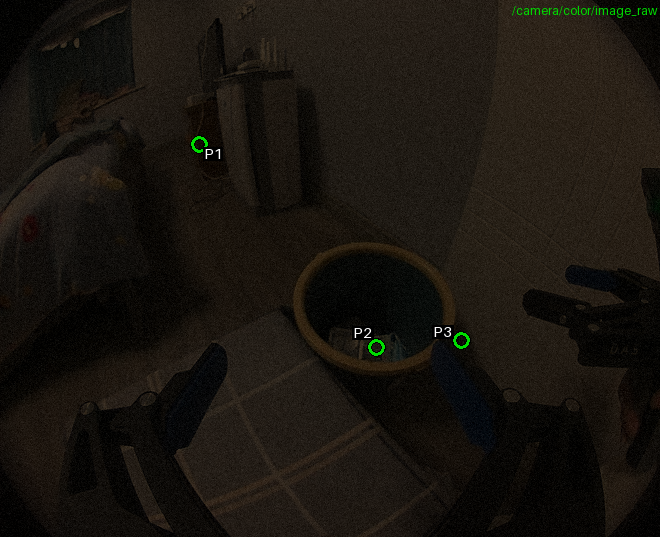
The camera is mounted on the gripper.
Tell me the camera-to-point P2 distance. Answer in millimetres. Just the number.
491
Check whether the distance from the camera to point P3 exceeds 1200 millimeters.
No.
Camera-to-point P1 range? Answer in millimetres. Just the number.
1202
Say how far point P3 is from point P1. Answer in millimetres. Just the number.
1560
